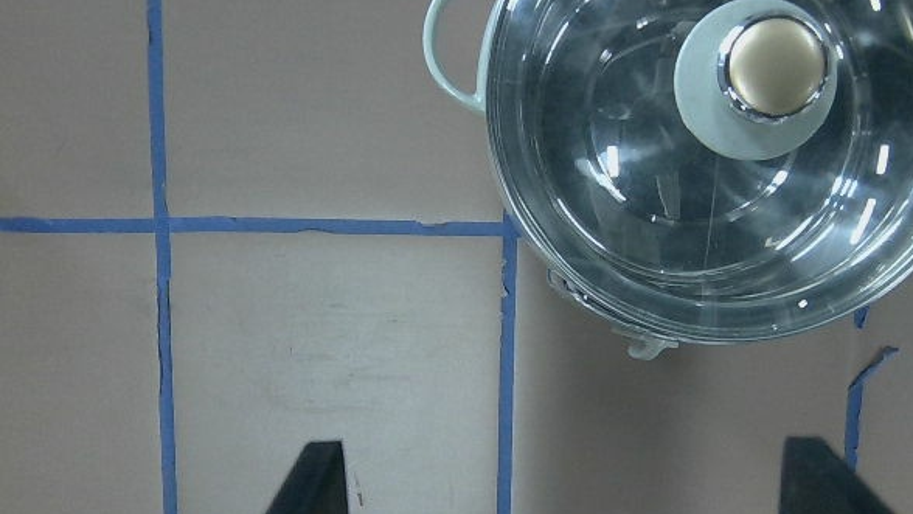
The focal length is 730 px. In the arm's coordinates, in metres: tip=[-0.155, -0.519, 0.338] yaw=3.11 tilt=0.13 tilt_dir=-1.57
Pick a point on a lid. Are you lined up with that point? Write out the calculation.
Lid: pixel (739, 100)
Going straight down, the gripper lands at: (540, 299)
Error right in the image ≈ 0.077 m
Error up in the image ≈ 0.099 m
Image right, in the arm's axes = (cos(yaw), sin(yaw)) = (cos(3.11), sin(3.11)) = (-1.000, 0.032)
Image up, in the arm's axes = (-sin(yaw), cos(yaw)) = (-0.032, -1.000)
Move = error right × image right + error up × image up = 0.077 × (-1.000, 0.032) + 0.099 × (-0.032, -1.000) = (-0.080, -0.097) m
Goal = tip + move = (-0.155, -0.519) + (-0.080, -0.097) = (-0.235, -0.616) m
Distance to move = √((-0.080)² + (-0.097)²) = 0.126 m
Lined up (within 0.02 m)? 0.126 ≥ 0.02, so no
